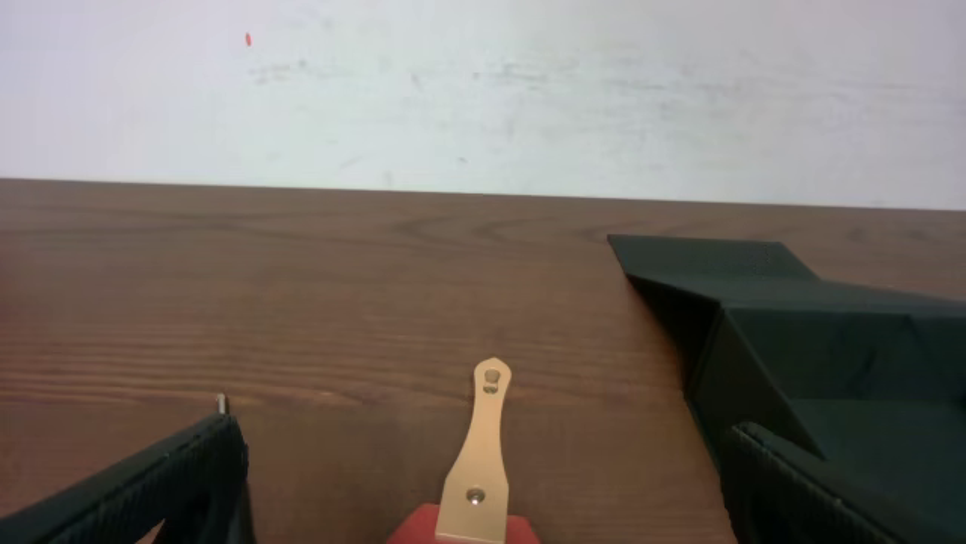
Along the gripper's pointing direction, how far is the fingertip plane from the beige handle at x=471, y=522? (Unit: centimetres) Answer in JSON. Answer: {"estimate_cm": 8.9}
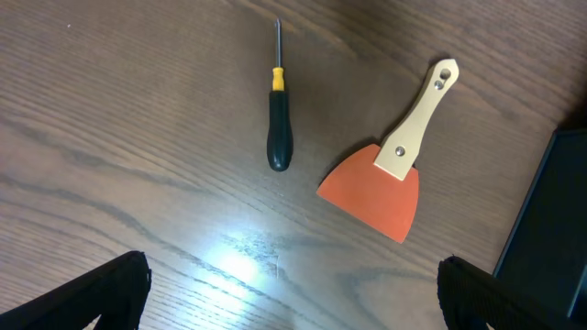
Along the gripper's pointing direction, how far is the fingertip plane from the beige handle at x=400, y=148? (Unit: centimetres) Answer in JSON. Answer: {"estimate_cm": 19.5}
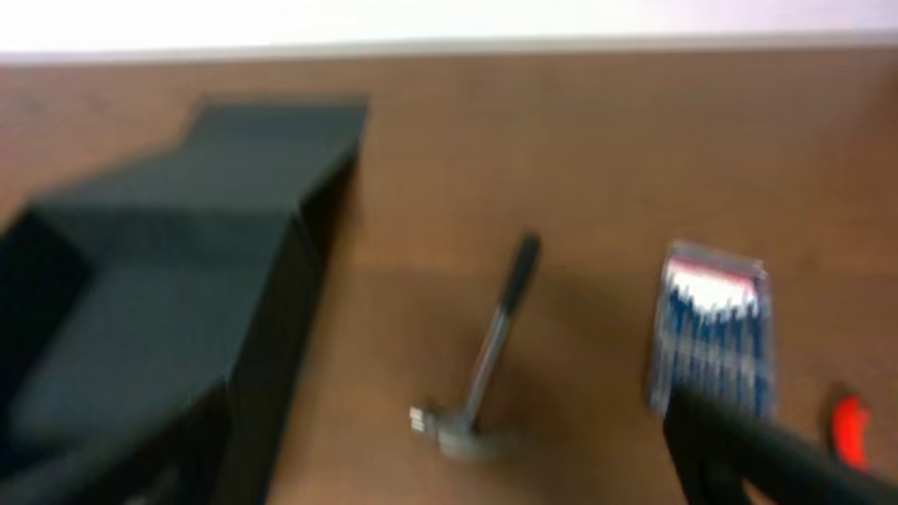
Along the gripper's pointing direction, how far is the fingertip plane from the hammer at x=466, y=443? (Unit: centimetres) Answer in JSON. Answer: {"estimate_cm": 13.7}
